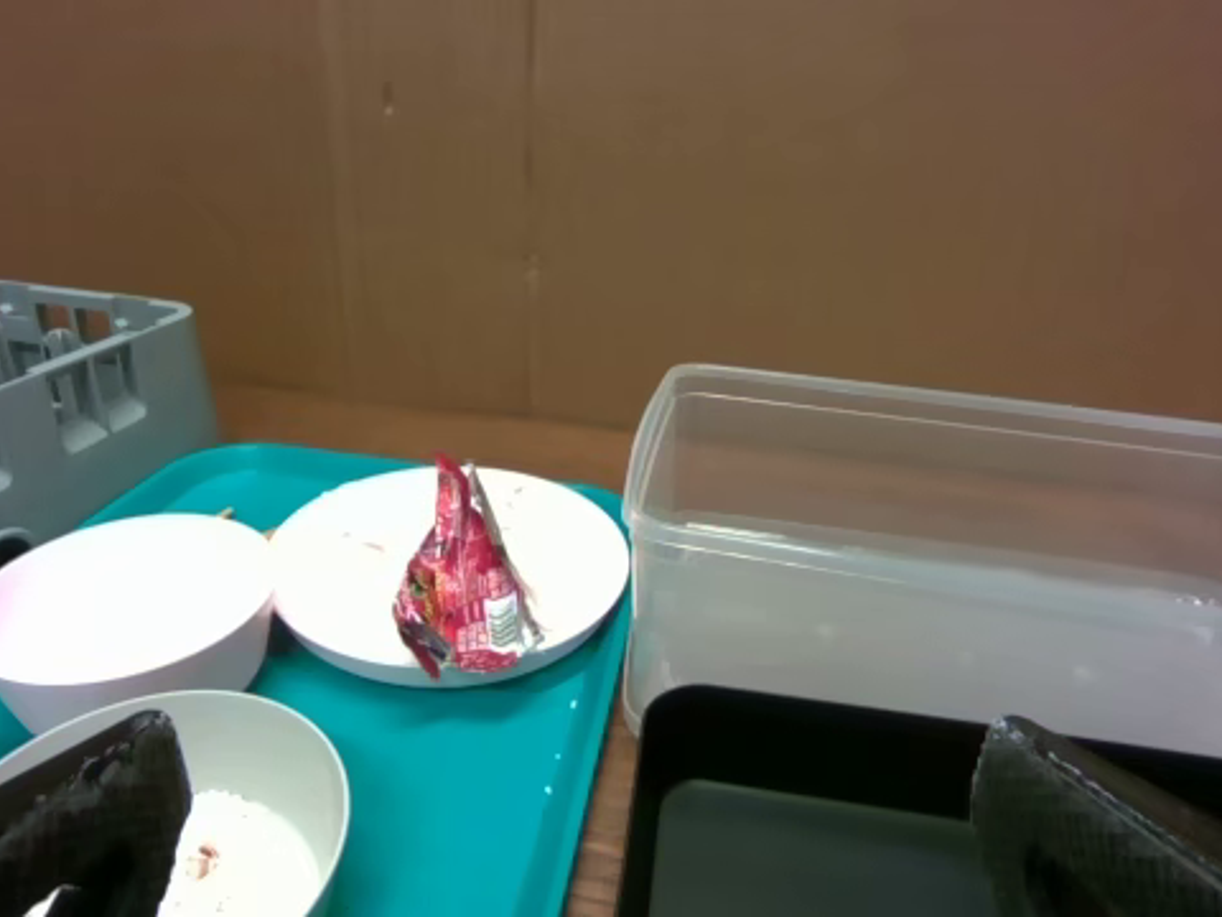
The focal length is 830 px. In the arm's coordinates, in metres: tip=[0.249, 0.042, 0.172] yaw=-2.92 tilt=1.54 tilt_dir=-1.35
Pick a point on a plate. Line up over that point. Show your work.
Plate: pixel (347, 543)
Where the gripper would land: below the picture
Gap right in the picture ≈ -0.120 m
Gap up in the picture ≈ 0.310 m
Picture right, in the arm's axes = (cos(yaw), sin(yaw)) = (cos(-2.92), sin(-2.92)) = (-0.976, -0.220)
Picture up, in the arm's axes = (-sin(yaw), cos(yaw)) = (0.220, -0.976)
Move = gap right × picture right + gap up × picture up = -0.120 × (-0.976, -0.220) + 0.310 × (0.220, -0.976) = (0.185, -0.276) m
Target = tip + move = (0.249, 0.042) + (0.185, -0.276) = (0.434, -0.234) m
Distance to move = √(0.185² + (-0.276)²) = 0.332 m
Already lined up (within 0.02 m)? 0.332 ≥ 0.02, so no
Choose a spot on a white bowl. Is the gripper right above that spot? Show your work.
White bowl: pixel (120, 615)
Where the gripper would land: below the picture
Gap right in the picture ≈ -0.202 m
Gap up in the picture ≈ 0.231 m
Picture right, in the arm's axes = (cos(yaw), sin(yaw)) = (cos(-2.92), sin(-2.92)) = (-0.976, -0.220)
Picture up, in the arm's axes = (-sin(yaw), cos(yaw)) = (0.220, -0.976)
Move = gap right × picture right + gap up × picture up = -0.202 × (-0.976, -0.220) + 0.231 × (0.220, -0.976) = (0.248, -0.181) m
Target = tip + move = (0.249, 0.042) + (0.248, -0.181) = (0.497, -0.139) m
Distance to move = √(0.248² + (-0.181)²) = 0.307 m
Lined up (within 0.02 m)? 0.307 ≥ 0.02, so no
